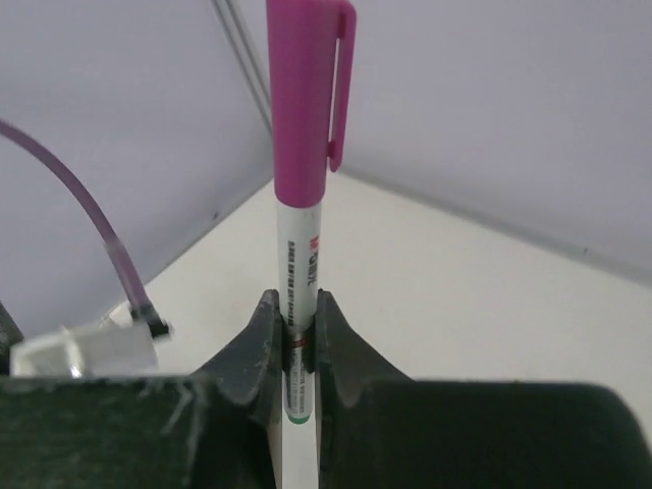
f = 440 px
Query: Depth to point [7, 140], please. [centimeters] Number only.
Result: 56.0
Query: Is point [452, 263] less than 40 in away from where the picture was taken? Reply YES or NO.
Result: YES
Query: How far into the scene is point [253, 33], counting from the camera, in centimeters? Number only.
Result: 69.8
